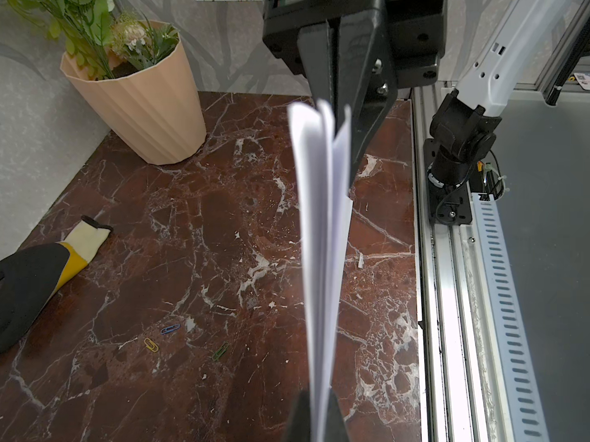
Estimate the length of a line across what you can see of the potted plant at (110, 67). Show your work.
Real size: about 18.3 cm
Endpoints: (80, 93), (164, 23)
Size in pixels = sqrt((164 - 80)^2 + (93 - 23)^2) = 109 px
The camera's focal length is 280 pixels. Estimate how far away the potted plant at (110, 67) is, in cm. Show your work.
Distance from the camera = focal length * real size / size in pixels = 280 * 18.3 / 109 = 47.0 cm
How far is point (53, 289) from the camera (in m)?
0.434
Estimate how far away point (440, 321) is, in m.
0.408
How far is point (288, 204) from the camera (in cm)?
52.5
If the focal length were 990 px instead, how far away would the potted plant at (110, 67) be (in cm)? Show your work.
Distance from the camera = focal length * real size / size in pixels = 990 * 18.3 / 109 = 166.2 cm
